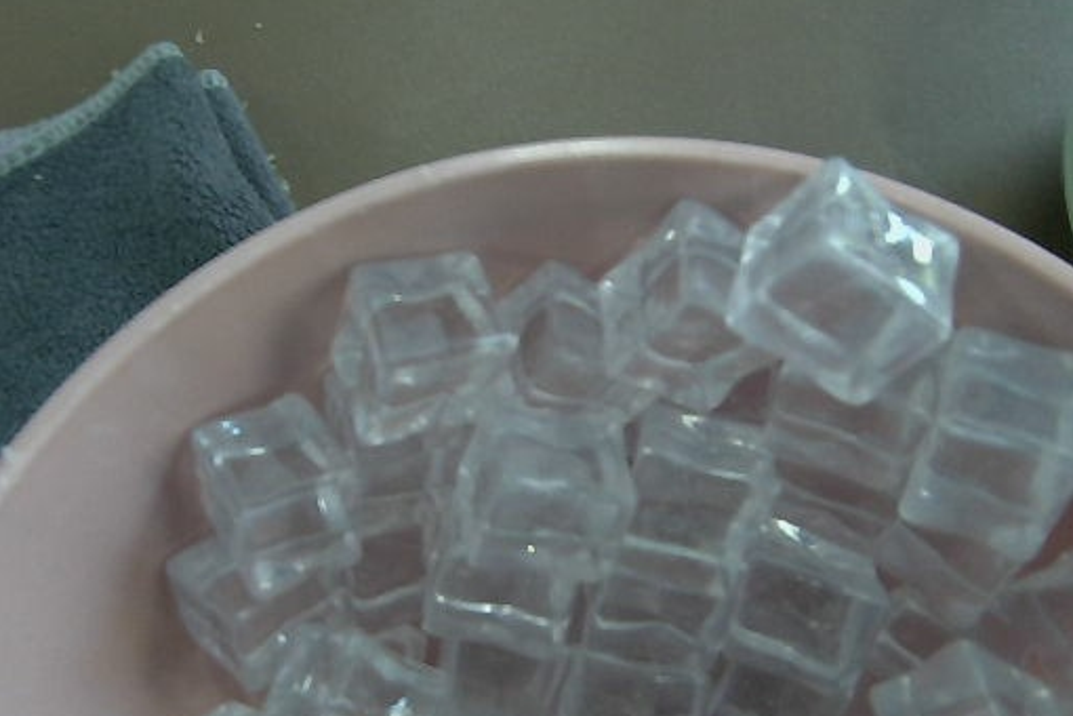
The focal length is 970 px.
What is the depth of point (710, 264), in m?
0.15
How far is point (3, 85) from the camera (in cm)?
24.9
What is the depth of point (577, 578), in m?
0.17
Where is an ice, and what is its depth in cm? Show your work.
Pixel: (846, 279)
Endpoints: (756, 224), (937, 348)
Size in the image = sqrt((937 - 756)^2 + (348 - 224)^2) = 219 px
Real size: about 3.3 cm
Depth = focal length * real size / size in the image = 970 * 3.3 / 219 = 14.6 cm
